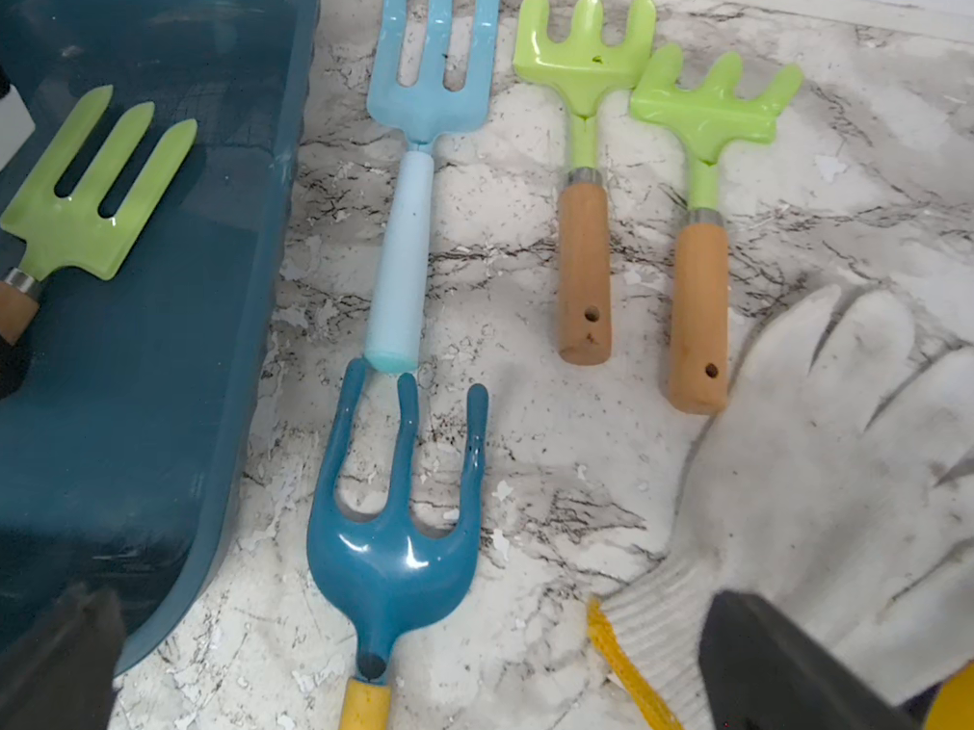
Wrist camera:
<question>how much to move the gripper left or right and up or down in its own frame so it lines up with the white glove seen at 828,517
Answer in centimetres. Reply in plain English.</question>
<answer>In gripper coordinates, pointing the fingers straight at the white glove seen at 828,517 calls for a shift of 17.3 cm to the right and 11.1 cm down.</answer>
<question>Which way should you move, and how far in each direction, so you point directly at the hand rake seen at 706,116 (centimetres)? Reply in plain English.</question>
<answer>The alignment correction needed for the hand rake seen at 706,116 in the gripper frame is 15.7 cm to the right and 0.6 cm up.</answer>
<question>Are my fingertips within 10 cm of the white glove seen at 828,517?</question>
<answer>No.</answer>
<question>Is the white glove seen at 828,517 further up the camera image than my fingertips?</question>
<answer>Yes.</answer>
